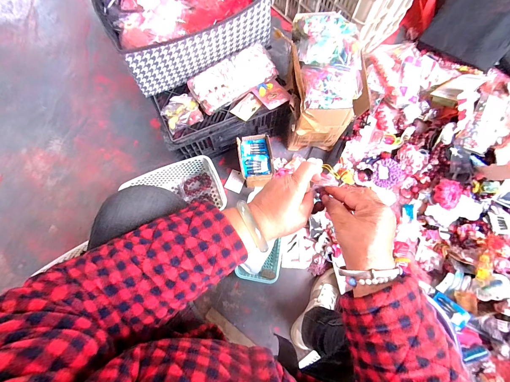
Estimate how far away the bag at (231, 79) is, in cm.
64.4
